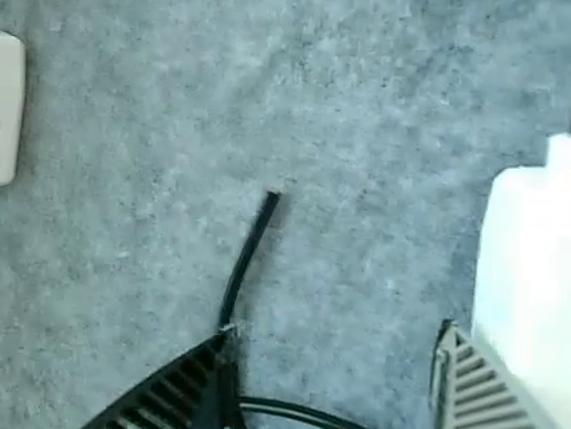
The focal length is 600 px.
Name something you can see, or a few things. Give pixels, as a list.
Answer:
- thin black cord [249,252]

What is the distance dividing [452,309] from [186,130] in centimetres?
9.1

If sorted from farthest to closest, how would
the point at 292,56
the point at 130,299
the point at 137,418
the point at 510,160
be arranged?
the point at 130,299 > the point at 292,56 > the point at 510,160 > the point at 137,418

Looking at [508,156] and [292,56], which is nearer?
[508,156]

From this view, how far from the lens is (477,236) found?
5.47 inches

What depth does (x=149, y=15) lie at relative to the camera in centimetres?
18.2

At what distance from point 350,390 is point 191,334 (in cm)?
5.6

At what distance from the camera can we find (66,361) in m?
0.226

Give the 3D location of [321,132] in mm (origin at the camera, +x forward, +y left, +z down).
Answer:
(156, -9, -21)

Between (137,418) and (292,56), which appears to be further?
(292,56)

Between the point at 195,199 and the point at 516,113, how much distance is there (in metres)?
0.093

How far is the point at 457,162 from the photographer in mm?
139

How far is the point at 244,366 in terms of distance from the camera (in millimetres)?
180

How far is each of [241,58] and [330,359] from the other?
86 millimetres

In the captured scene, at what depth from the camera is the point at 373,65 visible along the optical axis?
14.7 cm

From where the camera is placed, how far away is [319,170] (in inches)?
6.23

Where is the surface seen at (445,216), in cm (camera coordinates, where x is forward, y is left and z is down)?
(14.2, -3.7, 0.1)

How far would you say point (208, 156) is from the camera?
0.581 feet
